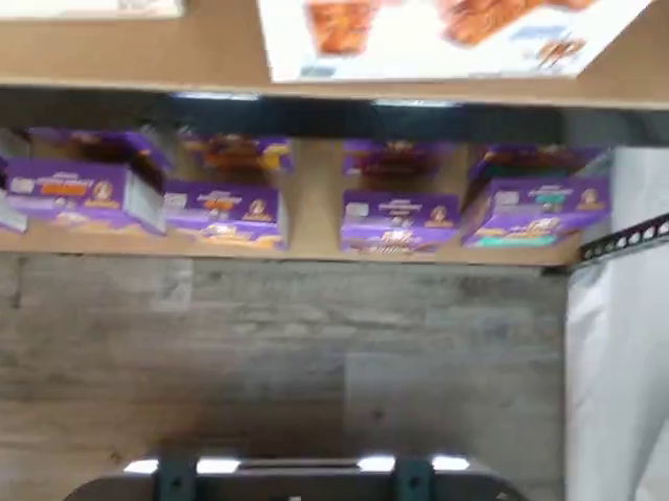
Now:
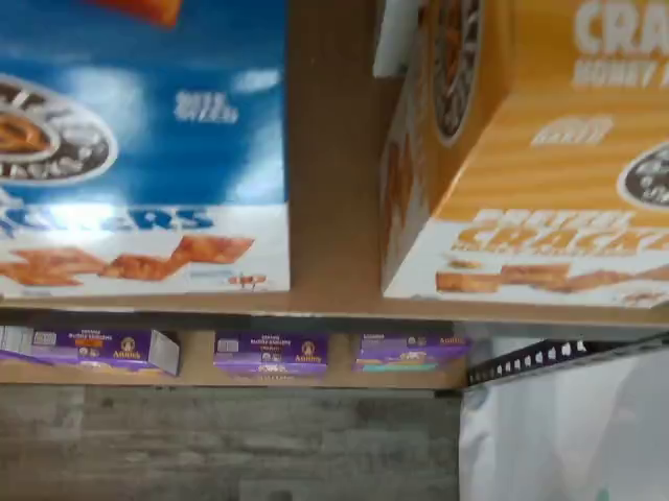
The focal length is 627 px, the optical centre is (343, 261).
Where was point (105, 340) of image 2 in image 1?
[234, 202]
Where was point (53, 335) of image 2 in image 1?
[184, 197]
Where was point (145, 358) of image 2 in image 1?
[274, 221]
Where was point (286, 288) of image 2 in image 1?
[580, 75]
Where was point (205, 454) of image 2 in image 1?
[310, 327]
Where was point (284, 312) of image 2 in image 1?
[575, 103]
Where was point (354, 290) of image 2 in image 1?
[651, 80]
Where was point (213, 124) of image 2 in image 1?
out of view
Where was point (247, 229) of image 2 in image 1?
out of view
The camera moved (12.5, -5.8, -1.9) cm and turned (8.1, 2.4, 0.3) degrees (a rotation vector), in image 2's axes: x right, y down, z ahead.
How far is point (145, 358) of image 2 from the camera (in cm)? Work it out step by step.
Same point in image 1: (274, 221)
Lens distortion: small
Without the rotation = (274, 221) rotated by (-8.1, -2.4, -0.3) degrees = (247, 310)
Shift in x = 247 - 145 = 102 px
Pixels from centre = 247 - 343 = -96 px
Depth = (focal length * move right - pixels from centre * move ahead) / shift = (627 * 12.5 - (-96) * (-1.9)) / 102 = (7837.5 - 182.4) / 102 = 7655.1 / 102 = 75.0 cm
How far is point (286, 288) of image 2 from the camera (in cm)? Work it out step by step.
Same point in image 1: (580, 75)
Lens distortion: small
Without the rotation = (580, 75) rotated by (-8.1, -2.4, -0.3) degrees = (543, 169)
Shift in x = 543 - 286 = 257 px
Pixels from centre = 543 - 343 = 200 px
Depth = (focal length * move right - pixels from centre * move ahead) / shift = (627 * 12.5 - 200 * (-1.9)) / 257 = (7837.5 - (-380)) / 257 = 8217.5 / 257 = 32.0 cm
